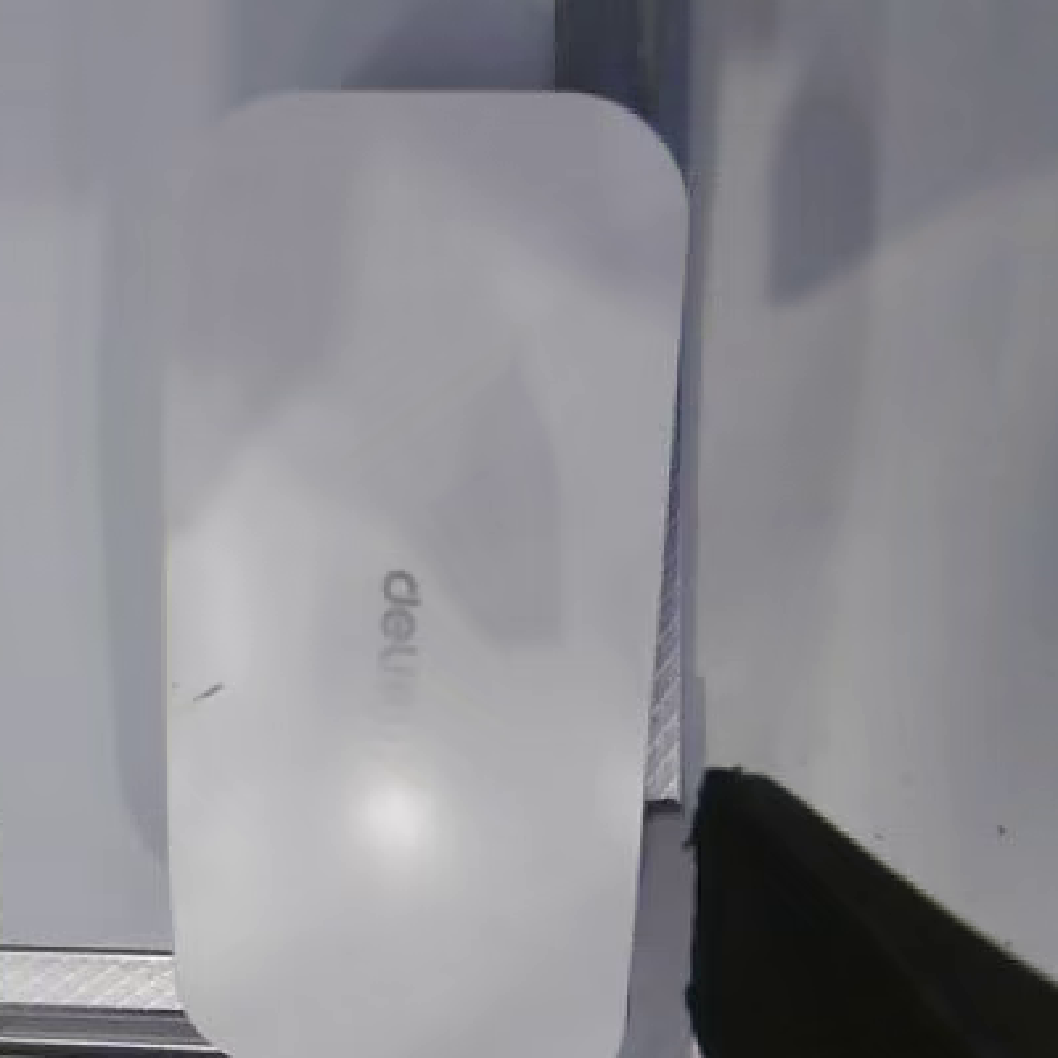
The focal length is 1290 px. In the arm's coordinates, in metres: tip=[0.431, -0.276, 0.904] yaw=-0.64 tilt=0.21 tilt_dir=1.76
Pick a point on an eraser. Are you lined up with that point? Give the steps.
Eraser: pixel (408, 585)
Spot straight below the gripper: (379, 699)
Gap right in the picture ≈ 0.003 m
Gap up in the picture ≈ 0.015 m
Picture right, in the arm's axes = (cos(yaw), sin(yaw)) = (cos(-0.64), sin(-0.64)) = (0.802, -0.597)
Picture up, in the arm's axes = (-sin(yaw), cos(yaw)) = (0.597, 0.802)
Move = gap right * picture right + gap up * picture up = 0.003 * (0.802, -0.597) + 0.015 * (0.597, 0.802) = (0.011, 0.010) m
Goal = tip + move = (0.431, -0.276) + (0.011, 0.010) = (0.442, -0.266) m
Distance to move = sqrt(0.011^2 + 0.010^2) = 0.015 m
Lined up (within 0.02 m)? 0.015 < 0.02, so yes
